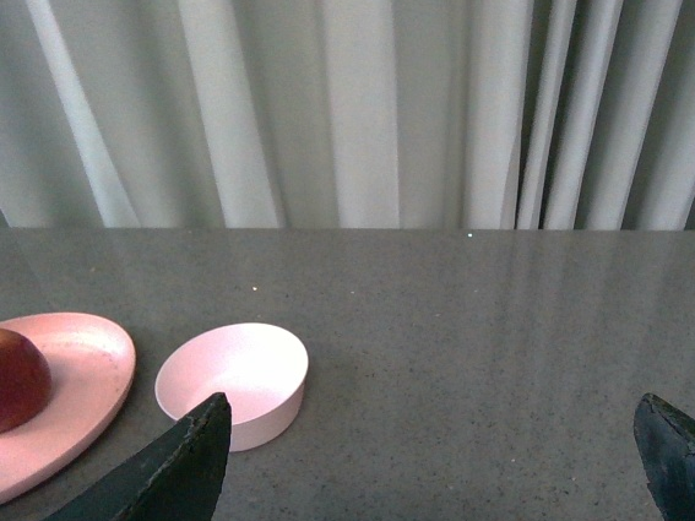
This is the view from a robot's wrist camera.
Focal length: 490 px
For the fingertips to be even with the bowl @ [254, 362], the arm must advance 0.28 m.
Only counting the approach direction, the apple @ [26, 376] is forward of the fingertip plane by 0.23 m.
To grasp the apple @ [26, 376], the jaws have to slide left.
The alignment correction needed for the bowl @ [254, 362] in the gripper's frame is 0.13 m left and 0.20 m down.
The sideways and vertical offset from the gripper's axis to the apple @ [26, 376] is 0.30 m left and 0.18 m down.
